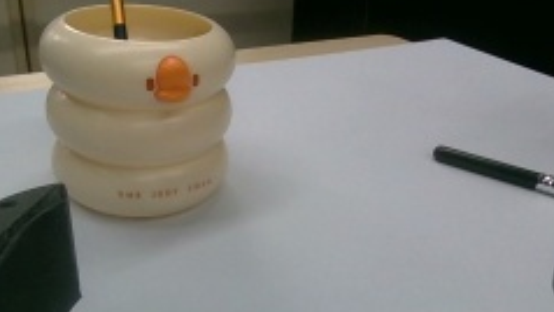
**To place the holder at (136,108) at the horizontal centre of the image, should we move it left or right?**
right

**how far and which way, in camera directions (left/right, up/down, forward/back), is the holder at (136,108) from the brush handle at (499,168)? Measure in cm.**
23.1 cm to the left, 3.0 cm up, 11.6 cm back

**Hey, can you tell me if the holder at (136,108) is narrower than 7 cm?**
no

